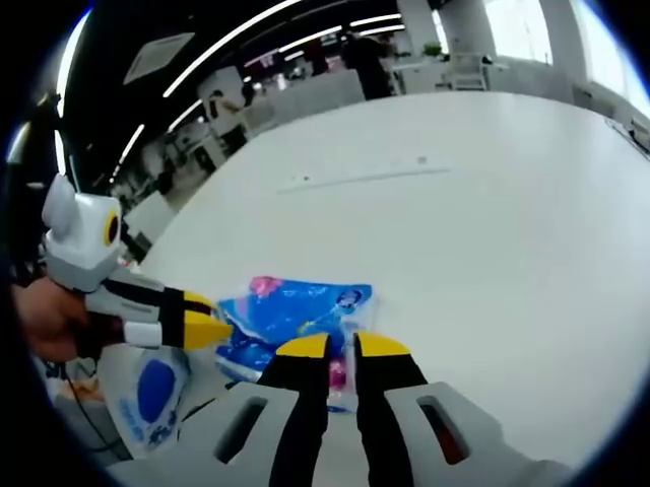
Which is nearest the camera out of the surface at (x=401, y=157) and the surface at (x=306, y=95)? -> The surface at (x=401, y=157).
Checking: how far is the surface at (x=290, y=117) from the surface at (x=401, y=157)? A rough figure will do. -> 78 cm.
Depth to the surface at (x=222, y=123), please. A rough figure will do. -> 248 cm.
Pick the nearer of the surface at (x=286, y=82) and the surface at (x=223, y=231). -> The surface at (x=223, y=231).
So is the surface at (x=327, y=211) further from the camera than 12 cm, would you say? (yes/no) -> Yes.
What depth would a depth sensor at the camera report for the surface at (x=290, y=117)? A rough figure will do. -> 88 cm.
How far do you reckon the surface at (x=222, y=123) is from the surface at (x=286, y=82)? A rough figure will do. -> 118 cm.
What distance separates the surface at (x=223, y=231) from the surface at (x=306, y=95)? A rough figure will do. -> 79 cm.
